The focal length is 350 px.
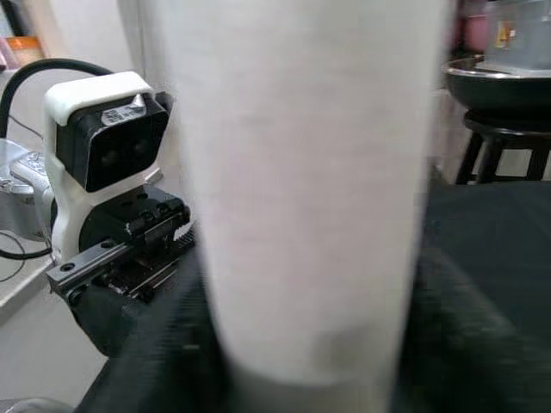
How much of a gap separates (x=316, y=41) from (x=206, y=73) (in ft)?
0.053

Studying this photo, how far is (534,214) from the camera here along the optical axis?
1.132 ft

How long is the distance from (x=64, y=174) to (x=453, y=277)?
15.9 cm

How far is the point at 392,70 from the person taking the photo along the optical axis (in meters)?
0.048

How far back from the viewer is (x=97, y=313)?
0.444 feet

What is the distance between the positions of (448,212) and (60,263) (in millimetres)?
340

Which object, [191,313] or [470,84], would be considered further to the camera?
[470,84]

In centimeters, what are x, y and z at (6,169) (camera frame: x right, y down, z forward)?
(-15.6, -2.0, 20.1)

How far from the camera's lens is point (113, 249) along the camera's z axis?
0.158 m

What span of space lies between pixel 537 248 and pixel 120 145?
335 millimetres

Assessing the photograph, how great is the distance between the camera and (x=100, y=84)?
0.147 meters

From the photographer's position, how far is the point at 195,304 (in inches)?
2.38

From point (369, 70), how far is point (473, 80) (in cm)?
98.9

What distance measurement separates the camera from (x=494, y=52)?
0.878 metres

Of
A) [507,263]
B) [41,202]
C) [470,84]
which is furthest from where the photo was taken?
[470,84]

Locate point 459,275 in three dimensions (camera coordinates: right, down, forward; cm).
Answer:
(3.4, 1.3, 6.4)

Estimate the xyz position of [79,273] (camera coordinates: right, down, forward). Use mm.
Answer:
(-80, 28, 141)

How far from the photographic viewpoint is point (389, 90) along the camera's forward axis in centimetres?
4.9

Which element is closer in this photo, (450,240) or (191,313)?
(191,313)

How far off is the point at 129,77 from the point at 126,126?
27 millimetres

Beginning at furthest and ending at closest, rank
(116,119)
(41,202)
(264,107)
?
(41,202) → (116,119) → (264,107)

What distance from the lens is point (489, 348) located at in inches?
2.20
